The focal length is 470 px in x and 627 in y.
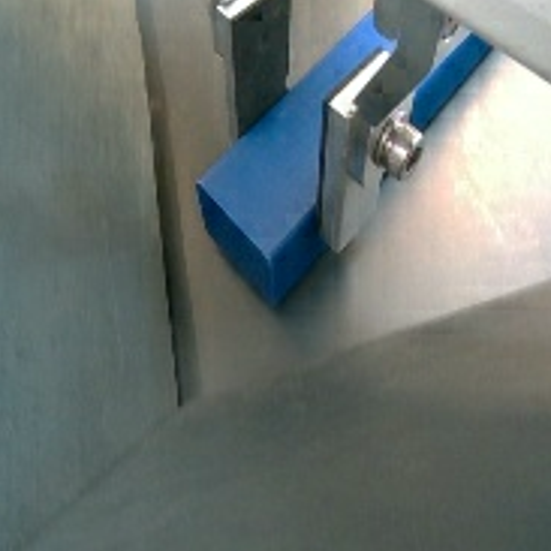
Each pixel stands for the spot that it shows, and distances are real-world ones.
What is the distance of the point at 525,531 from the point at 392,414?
0.037m

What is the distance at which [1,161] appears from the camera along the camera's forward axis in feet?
0.390

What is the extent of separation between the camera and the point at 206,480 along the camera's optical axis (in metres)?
0.092

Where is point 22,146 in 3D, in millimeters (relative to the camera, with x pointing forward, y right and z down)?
(125, -68, -26)

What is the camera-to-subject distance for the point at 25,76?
136mm

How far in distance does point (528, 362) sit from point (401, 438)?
34 mm

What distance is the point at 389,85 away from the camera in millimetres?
113

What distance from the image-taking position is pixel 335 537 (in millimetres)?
69

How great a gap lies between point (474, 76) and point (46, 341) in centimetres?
16.7

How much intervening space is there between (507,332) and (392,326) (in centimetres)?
3.5

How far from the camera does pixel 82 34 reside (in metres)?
0.161

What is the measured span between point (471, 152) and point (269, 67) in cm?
7.8

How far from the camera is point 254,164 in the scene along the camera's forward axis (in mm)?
146

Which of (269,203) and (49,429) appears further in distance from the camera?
(269,203)

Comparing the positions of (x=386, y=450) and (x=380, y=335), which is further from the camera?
(x=380, y=335)

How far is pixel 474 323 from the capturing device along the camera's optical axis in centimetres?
12.6

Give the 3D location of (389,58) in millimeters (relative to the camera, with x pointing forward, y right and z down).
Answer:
(111, 27, -39)

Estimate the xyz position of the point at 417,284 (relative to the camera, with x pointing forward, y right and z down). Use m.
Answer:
(0.149, 0.045, 0.002)

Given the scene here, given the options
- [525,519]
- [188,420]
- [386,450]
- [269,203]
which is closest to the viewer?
[525,519]

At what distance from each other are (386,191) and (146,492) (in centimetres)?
11.0

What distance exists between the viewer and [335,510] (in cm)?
7.4

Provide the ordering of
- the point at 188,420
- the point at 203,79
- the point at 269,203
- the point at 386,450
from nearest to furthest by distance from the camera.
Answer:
1. the point at 386,450
2. the point at 188,420
3. the point at 269,203
4. the point at 203,79

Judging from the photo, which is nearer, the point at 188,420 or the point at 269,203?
the point at 188,420
